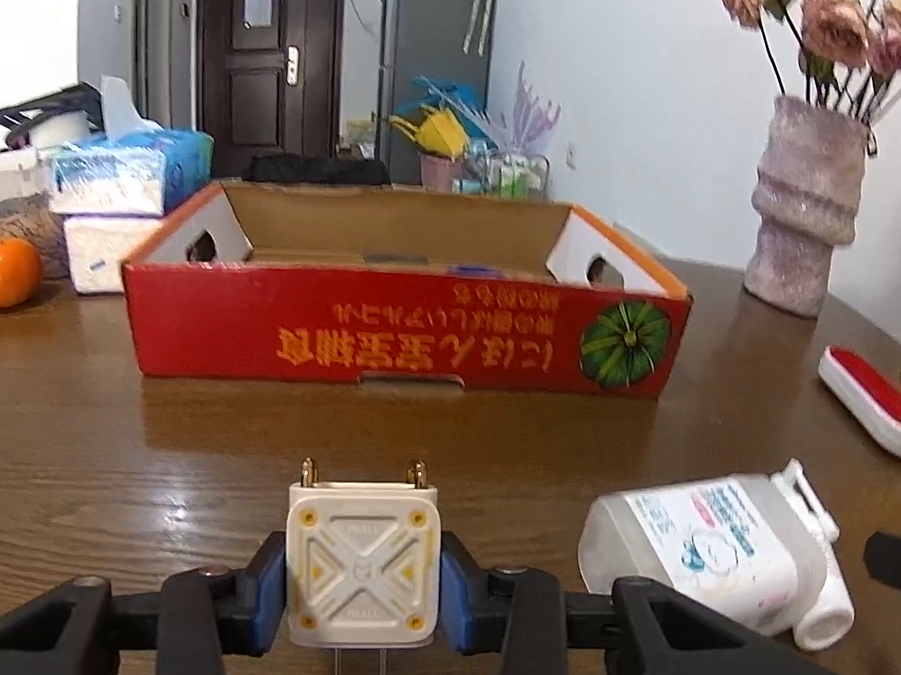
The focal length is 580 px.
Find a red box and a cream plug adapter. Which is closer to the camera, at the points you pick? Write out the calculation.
Red box: at (406, 346), depth ≈ 31.4 cm
Cream plug adapter: at (361, 568), depth ≈ 12.4 cm
Compare the depths: 12.4 < 31.4
Closer: cream plug adapter
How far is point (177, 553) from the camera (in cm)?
21.5
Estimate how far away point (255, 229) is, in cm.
49.9
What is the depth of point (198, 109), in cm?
412.3
